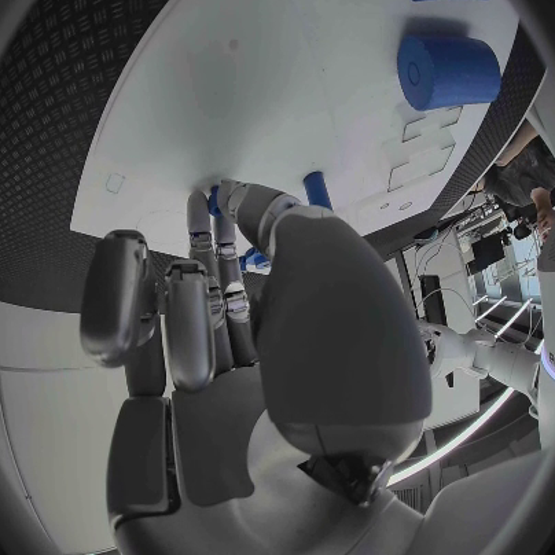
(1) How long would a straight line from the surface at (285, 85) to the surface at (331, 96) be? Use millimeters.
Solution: approx. 29 millimeters
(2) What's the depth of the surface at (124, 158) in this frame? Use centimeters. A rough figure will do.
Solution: approx. 8 centimeters
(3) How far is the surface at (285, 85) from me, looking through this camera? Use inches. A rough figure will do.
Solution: approx. 3 inches
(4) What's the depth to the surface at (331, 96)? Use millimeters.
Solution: approx. 81 millimeters
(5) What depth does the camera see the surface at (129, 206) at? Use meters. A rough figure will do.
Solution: approx. 0.12 meters
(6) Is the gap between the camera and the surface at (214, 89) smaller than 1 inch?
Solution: no
